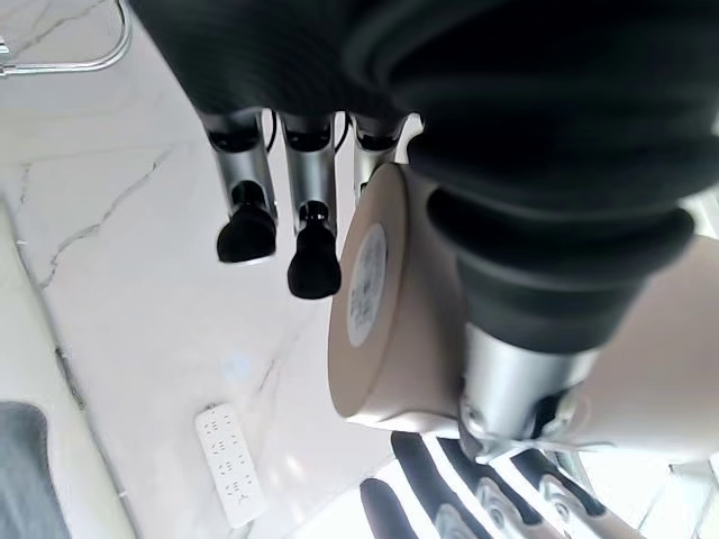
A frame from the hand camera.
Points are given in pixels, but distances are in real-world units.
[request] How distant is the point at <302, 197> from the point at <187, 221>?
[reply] Roughly 70.4 cm.
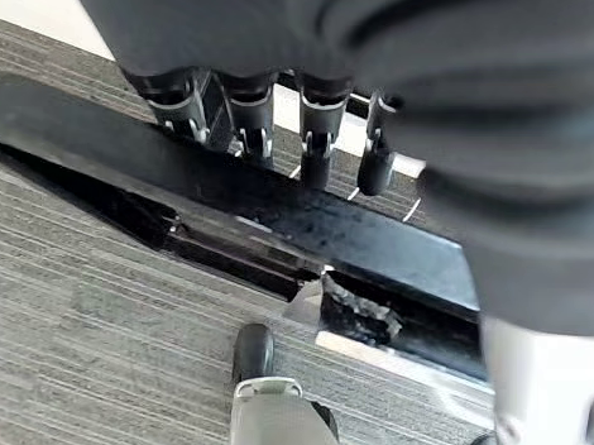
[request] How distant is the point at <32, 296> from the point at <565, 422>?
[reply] Roughly 76.6 cm.
